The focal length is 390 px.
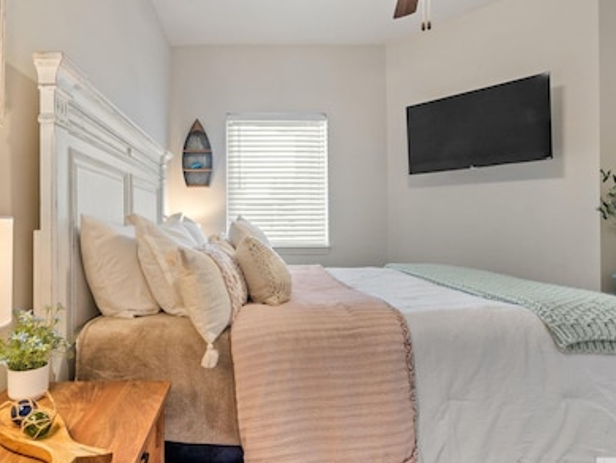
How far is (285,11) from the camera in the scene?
3155 millimetres

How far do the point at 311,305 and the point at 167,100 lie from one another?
9.00ft

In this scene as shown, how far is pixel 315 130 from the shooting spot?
386 cm

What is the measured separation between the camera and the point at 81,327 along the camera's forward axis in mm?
1330

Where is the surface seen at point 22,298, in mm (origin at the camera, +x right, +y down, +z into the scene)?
(-910, 215, 1117)

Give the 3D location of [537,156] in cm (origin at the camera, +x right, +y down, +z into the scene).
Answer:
(166, -57, 322)

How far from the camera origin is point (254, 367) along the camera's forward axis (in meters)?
1.27

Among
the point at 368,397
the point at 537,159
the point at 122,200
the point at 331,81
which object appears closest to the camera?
the point at 368,397

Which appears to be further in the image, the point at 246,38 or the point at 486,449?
the point at 246,38

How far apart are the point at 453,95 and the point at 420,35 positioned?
0.67 meters

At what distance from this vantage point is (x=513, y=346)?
146 cm

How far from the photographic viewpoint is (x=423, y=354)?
141 cm

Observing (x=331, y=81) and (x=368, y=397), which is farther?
(x=331, y=81)

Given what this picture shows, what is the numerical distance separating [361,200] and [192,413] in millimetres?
2985

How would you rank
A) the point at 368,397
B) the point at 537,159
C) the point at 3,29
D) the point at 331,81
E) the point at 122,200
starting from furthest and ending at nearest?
the point at 331,81 → the point at 537,159 → the point at 122,200 → the point at 368,397 → the point at 3,29

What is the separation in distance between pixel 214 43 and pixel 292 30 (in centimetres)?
75

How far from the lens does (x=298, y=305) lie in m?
1.55

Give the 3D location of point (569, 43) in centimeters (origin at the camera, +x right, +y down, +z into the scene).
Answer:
(186, -138, 319)

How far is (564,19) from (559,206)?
1.38 meters

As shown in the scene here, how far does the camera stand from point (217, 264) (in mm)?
1453

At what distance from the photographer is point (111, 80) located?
1.98 m

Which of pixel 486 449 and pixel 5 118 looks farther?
pixel 486 449

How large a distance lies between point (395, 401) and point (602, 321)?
0.79 m
